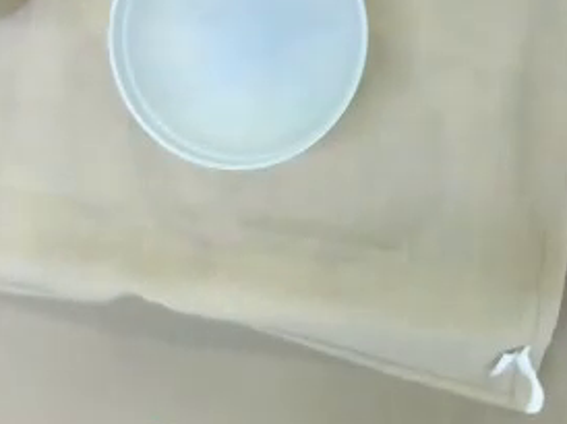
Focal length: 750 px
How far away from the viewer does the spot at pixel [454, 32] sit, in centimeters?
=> 33.7
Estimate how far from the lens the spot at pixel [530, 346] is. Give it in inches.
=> 13.9
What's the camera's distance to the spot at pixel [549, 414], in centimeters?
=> 37.8
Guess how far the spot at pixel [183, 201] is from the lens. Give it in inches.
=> 15.2
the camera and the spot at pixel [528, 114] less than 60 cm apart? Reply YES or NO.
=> YES
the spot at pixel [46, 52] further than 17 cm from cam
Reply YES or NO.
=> YES
